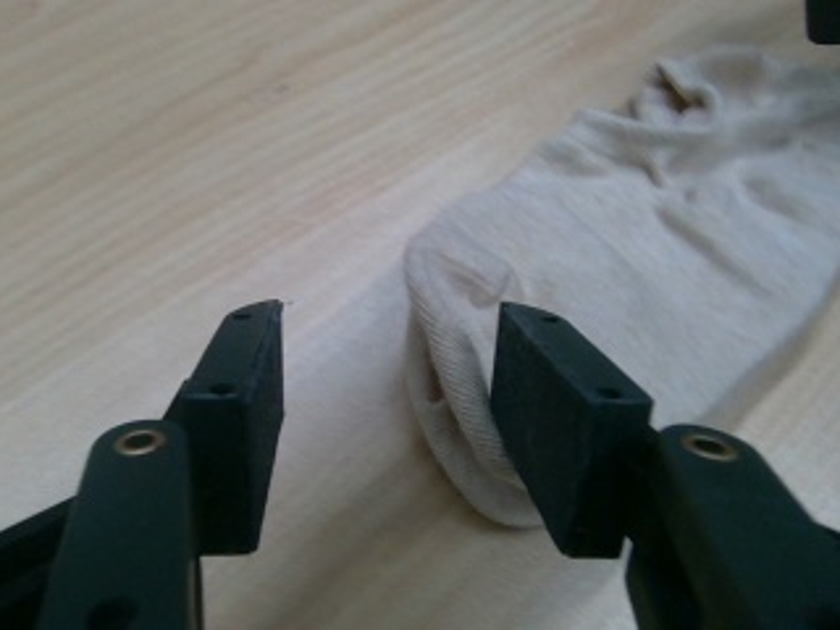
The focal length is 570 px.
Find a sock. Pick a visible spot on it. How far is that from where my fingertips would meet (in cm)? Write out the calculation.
Where the fingertips would meet: at (384, 353), depth ≈ 11.4 cm
Sock: at (673, 227), depth ≈ 16.8 cm
Forward = object depth − fingertip depth = 16.8 − 11.4 = 5.4 cm
Right of the fingertips ≈ 9.0 cm
Down from the fingertips ≈ -3.4 cm
Straight-line distance = √(forward² + right² + down²) = √(5.4² + 9.0² + (-3.4)²) = 11.0 cm
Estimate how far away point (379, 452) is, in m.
0.142
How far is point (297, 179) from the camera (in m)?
0.187
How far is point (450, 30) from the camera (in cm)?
22.8
